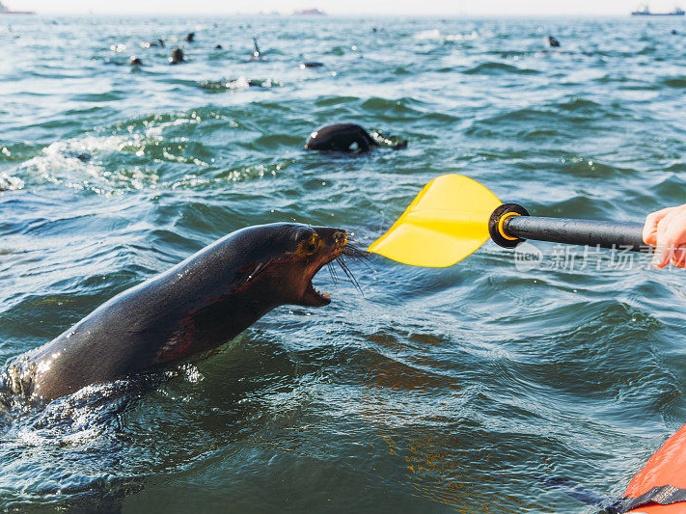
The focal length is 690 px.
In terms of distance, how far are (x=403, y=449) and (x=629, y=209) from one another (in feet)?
15.8

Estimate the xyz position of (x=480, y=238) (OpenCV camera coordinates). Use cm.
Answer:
(59, -8, 295)

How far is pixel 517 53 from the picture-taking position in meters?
25.2

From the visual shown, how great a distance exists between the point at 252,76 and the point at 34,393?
1491cm

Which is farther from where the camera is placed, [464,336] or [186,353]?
[464,336]

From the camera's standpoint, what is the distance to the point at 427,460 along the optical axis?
9.69 ft

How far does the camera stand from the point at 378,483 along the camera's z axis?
280cm

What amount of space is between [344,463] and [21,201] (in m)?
5.39

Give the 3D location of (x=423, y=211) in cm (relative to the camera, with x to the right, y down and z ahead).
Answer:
(40, -23, 347)

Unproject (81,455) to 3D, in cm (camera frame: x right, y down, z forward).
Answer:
(-114, 87, 302)

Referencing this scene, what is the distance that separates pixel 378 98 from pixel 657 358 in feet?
32.6

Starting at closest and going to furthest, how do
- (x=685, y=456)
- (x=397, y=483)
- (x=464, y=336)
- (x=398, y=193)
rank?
(x=685, y=456), (x=397, y=483), (x=464, y=336), (x=398, y=193)

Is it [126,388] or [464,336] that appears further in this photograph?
[464,336]

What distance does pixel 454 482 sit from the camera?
280cm

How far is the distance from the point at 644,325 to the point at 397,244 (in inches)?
77.1

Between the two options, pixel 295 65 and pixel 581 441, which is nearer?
pixel 581 441

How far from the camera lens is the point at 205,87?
1512 centimetres

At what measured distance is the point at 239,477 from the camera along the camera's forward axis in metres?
2.85

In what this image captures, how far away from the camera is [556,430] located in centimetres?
319

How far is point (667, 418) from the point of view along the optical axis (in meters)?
3.31

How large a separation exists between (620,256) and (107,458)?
442 centimetres

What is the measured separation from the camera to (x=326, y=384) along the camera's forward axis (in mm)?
3619

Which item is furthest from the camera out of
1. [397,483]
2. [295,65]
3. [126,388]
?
[295,65]
